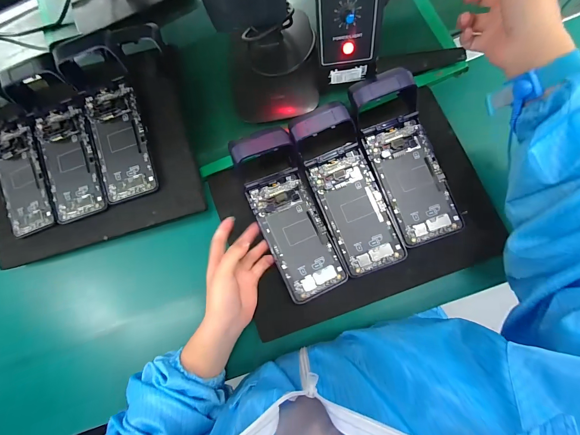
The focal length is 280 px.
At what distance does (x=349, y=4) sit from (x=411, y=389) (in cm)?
37.3

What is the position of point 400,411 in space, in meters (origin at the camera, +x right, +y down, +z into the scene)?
(0.084, 0.146, 0.212)

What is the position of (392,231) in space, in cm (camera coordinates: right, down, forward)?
(13.3, 1.8, 36.5)

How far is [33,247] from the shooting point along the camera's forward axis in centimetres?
42.0

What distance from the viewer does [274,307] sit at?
1.263ft

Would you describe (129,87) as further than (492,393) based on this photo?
Yes

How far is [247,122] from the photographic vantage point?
418mm

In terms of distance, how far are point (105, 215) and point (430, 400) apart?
42.6 centimetres

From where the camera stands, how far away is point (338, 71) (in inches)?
14.27

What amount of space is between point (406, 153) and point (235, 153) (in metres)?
0.22

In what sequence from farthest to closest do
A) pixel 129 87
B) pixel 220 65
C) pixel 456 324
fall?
pixel 220 65 → pixel 129 87 → pixel 456 324

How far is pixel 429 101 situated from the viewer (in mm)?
396

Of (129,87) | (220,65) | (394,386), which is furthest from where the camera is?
(220,65)

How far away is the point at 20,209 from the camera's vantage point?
40.5 centimetres

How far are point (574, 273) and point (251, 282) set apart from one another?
1.013 ft

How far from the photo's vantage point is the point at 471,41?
31.4cm

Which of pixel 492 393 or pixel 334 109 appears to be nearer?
pixel 492 393

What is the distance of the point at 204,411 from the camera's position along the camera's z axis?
310 mm

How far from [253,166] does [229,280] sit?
0.18m

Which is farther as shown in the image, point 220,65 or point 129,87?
point 220,65

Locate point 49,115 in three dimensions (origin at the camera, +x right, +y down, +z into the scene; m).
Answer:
(-0.342, -0.145, 0.401)

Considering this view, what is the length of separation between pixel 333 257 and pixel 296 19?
0.34 metres

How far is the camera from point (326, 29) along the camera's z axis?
320mm
